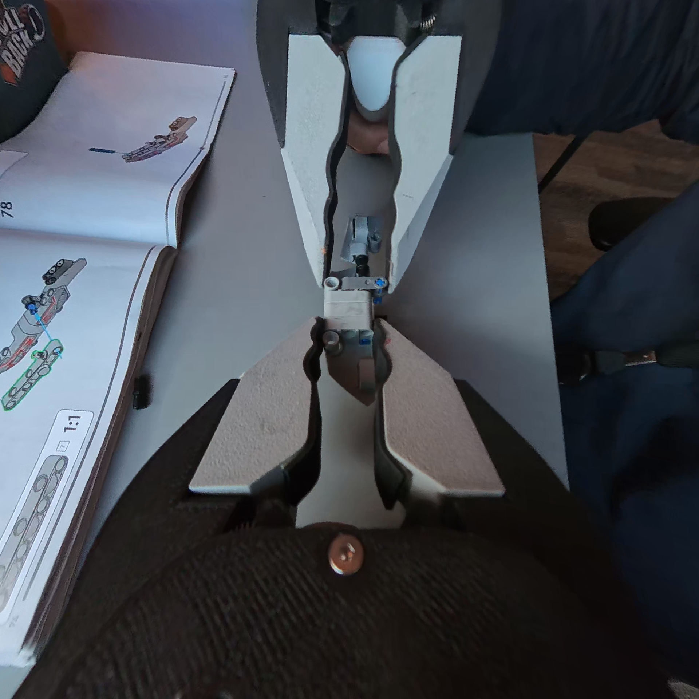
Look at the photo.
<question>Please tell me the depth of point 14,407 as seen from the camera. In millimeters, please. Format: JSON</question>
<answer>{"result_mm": 140}</answer>
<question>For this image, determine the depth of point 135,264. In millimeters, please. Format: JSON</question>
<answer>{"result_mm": 163}</answer>
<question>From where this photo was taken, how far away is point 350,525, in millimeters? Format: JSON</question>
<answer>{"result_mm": 139}</answer>
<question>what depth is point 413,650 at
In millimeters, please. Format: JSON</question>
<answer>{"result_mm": 40}</answer>
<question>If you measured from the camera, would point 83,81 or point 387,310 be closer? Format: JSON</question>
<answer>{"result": "point 387,310"}</answer>
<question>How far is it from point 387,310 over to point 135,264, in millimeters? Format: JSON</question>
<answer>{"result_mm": 146}</answer>
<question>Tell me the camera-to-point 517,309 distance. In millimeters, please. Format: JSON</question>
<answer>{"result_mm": 191}</answer>
